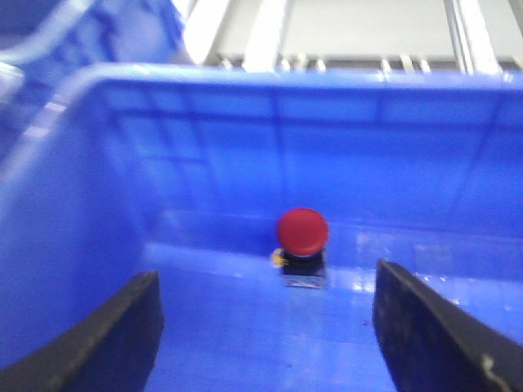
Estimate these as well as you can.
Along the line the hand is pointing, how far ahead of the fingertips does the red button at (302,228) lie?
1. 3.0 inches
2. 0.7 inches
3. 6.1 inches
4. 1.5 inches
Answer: 3
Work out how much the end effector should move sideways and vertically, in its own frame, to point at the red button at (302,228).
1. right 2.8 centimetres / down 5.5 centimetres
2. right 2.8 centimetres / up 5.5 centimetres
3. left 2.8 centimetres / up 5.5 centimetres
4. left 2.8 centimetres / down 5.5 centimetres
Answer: 1
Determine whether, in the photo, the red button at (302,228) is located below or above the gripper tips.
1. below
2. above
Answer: 2
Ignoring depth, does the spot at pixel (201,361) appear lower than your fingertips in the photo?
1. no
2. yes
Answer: 2
